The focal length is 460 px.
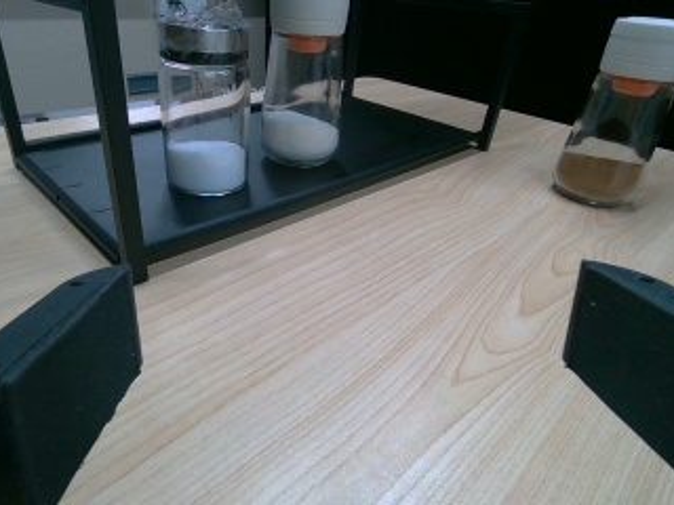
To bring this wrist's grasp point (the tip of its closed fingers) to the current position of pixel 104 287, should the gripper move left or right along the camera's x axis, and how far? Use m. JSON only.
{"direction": "left", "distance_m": 0.043}

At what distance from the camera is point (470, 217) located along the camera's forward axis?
0.378m

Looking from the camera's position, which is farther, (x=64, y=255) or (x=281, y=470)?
(x=64, y=255)

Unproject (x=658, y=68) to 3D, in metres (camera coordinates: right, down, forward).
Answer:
(0.233, -0.134, 0.350)

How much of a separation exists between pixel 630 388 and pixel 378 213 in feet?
0.949

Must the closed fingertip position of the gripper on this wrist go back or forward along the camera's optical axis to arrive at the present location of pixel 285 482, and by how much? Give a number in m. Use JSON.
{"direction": "forward", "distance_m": 0.052}

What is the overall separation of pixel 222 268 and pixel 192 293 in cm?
3.0

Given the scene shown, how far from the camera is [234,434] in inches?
7.09

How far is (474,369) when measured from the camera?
0.756 ft

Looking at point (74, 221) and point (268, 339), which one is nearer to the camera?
point (268, 339)

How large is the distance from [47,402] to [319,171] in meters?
0.349

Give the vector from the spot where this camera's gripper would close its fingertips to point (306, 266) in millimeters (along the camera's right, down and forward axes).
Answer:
(-21, 1, 179)

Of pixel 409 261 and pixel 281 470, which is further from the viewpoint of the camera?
pixel 409 261

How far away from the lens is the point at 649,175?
1.657ft

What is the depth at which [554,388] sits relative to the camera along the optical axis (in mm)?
226

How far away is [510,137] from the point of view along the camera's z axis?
0.582 meters

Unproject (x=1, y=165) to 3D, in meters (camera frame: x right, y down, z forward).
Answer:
(-0.292, -0.076, 0.375)

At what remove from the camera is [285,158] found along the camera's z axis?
1.317ft

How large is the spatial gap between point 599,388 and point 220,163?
28.2 centimetres

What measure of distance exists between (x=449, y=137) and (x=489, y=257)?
0.225 meters

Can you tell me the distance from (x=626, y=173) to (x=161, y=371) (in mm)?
391

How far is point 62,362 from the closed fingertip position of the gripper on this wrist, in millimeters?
65

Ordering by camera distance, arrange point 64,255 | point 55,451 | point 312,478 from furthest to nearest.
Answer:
point 64,255 > point 312,478 > point 55,451

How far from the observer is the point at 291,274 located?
0.925ft

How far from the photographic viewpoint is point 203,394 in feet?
0.639

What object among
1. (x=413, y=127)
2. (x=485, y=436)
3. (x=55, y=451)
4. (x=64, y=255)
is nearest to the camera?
(x=55, y=451)

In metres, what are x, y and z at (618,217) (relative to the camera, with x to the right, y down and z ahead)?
(0.238, -0.030, 0.406)
